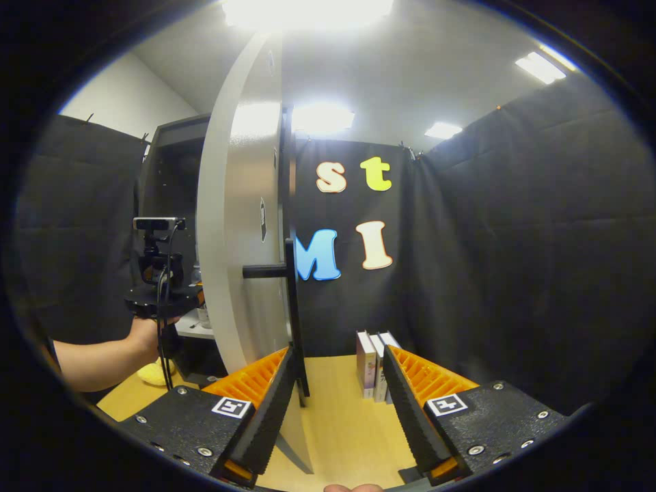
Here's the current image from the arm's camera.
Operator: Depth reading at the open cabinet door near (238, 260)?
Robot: around 4.9 inches
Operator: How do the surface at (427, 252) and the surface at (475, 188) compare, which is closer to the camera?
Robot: the surface at (475, 188)
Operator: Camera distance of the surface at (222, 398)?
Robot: around 2.4 inches
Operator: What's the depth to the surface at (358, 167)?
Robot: around 50.0 inches
